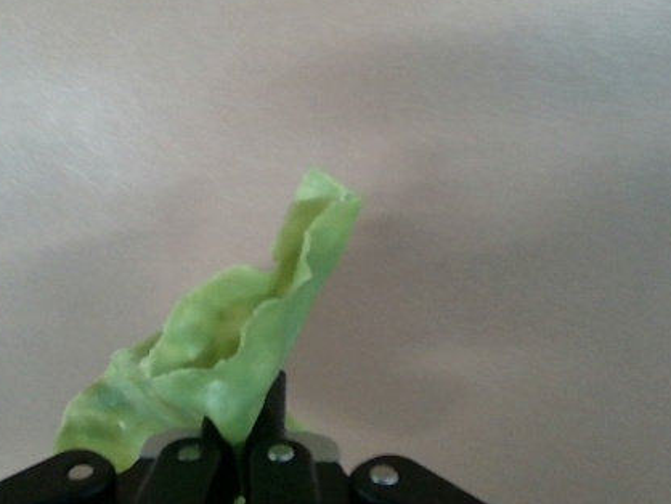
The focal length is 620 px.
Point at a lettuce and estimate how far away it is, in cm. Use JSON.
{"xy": [214, 360], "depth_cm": 13.9}
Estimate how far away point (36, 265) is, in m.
0.229
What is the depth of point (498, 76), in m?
0.218
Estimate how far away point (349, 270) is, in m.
0.228
